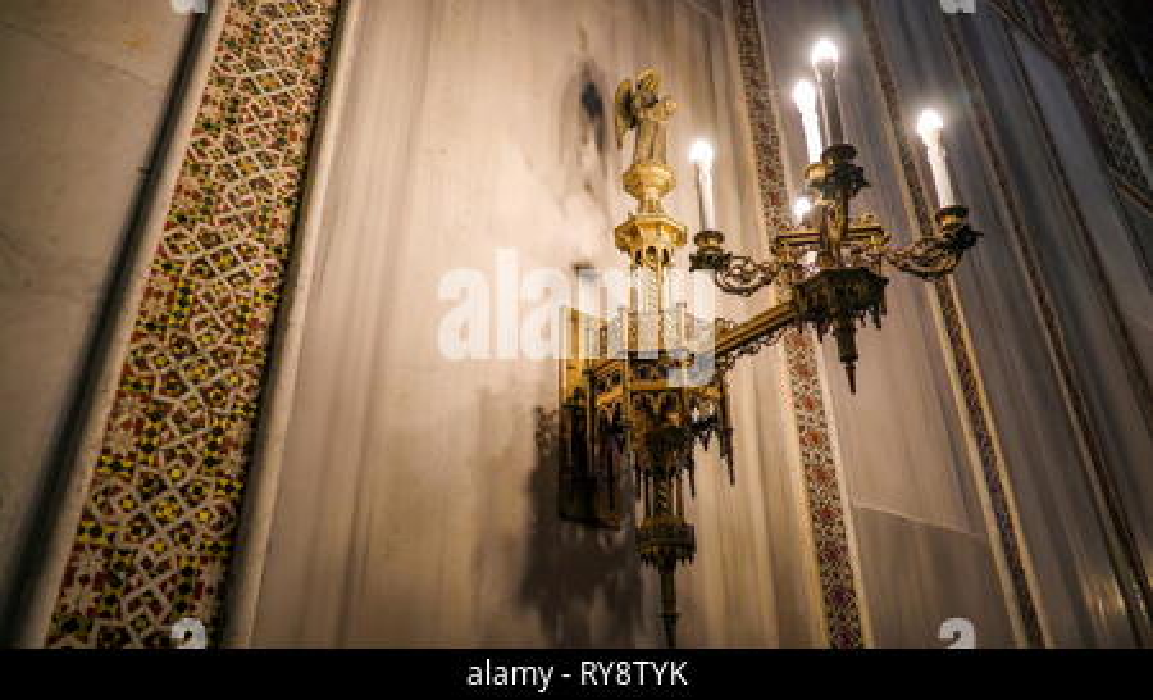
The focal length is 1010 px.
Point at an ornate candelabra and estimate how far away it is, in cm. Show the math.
Pixel: (685, 355)
Opposite edges: (572, 519), (926, 119)
Size in pixels = √((926 - 572)² + (519 - 119)²) = 534 px
Actual size ≈ 92.7 cm
Depth = focal length × actual size / size in pixels = 1010 × 92.7 / 534 = 175.3 cm
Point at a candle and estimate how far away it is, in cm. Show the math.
Pixel: (828, 88)
Opposite edges: (823, 39), (836, 144)
Size in pixels = √((836 - 823)² + (144 - 39)²) = 106 px
Actual size ≈ 17.7 cm
Depth = focal length × actual size / size in pixels = 1010 × 17.7 / 106 = 168.7 cm
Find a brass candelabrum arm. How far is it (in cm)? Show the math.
Pixel: (936, 247)
Opposite edges: (900, 270), (969, 226)
Size in pixels = √((969 - 900)² + (270 - 226)²) = 82 px
Actual size ≈ 13.8 cm
Depth = focal length × actual size / size in pixels = 1010 × 13.8 / 82 = 170.0 cm
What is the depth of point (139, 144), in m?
1.541
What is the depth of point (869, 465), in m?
2.395
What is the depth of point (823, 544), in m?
2.140
